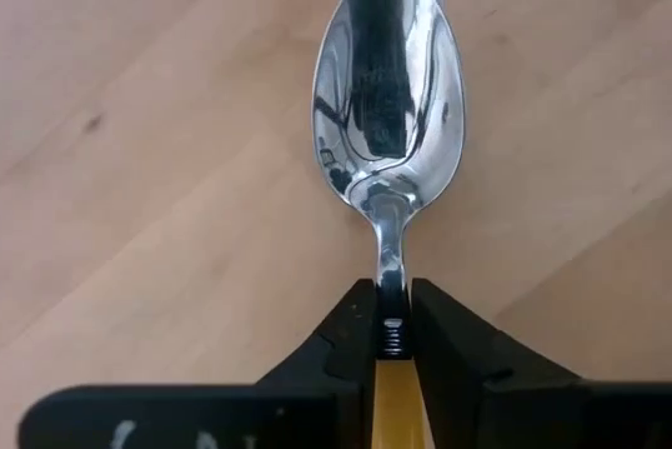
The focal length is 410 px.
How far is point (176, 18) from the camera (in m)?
0.132
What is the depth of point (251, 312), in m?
0.135
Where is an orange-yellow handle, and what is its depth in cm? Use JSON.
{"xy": [397, 427], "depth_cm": 10.4}
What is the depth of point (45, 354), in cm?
14.4
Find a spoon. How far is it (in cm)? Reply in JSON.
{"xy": [390, 113], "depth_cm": 10.6}
